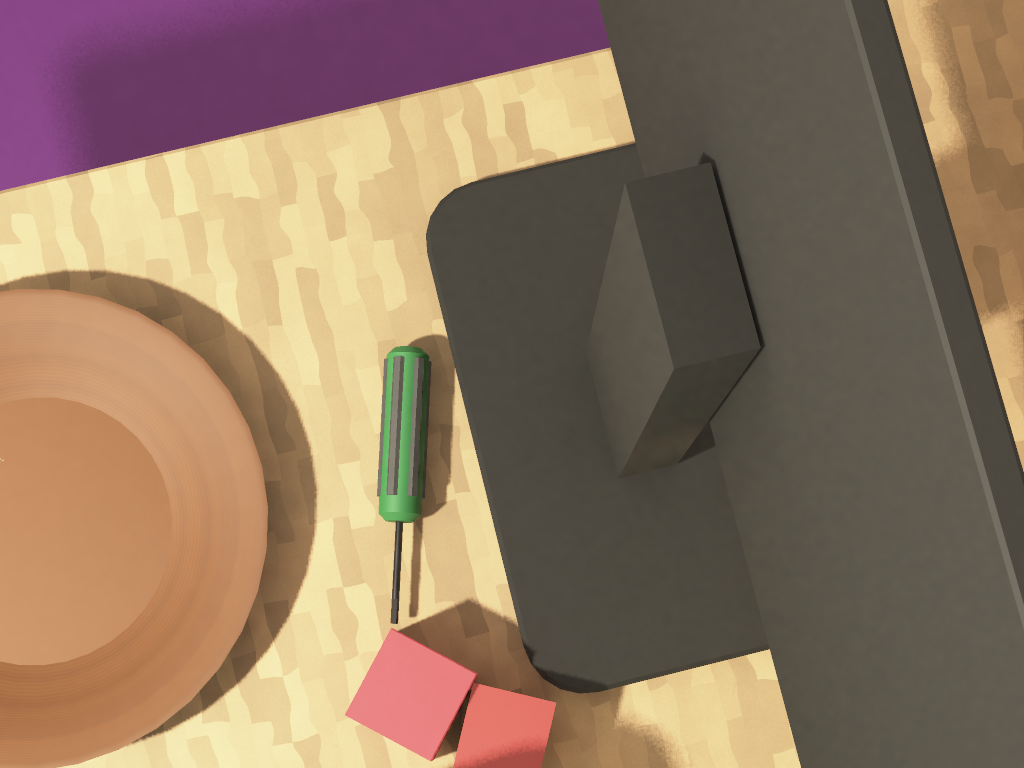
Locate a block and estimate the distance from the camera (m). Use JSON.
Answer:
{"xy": [504, 730], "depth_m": 0.779}

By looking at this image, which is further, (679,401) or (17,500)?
(17,500)

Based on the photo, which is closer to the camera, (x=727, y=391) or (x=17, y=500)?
(x=727, y=391)

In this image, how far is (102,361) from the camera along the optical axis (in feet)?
2.700

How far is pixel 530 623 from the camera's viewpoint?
80.9 centimetres

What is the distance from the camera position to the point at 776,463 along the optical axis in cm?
58.3

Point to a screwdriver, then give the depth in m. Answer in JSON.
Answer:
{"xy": [403, 446], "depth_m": 0.812}

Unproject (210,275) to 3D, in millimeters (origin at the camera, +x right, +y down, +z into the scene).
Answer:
(-128, -46, 842)

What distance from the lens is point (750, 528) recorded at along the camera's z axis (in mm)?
667

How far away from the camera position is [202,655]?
795mm

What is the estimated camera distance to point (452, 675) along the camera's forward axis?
2.550 ft

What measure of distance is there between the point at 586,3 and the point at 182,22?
0.343 metres

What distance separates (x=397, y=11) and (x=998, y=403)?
1.369 m

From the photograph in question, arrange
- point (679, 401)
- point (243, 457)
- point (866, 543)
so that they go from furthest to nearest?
1. point (243, 457)
2. point (679, 401)
3. point (866, 543)

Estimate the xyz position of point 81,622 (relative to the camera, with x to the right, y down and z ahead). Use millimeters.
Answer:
(-177, 98, 814)

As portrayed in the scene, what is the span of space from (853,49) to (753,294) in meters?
0.178

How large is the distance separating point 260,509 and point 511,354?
12.2 centimetres

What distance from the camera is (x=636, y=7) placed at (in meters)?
0.640

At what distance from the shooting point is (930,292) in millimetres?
368
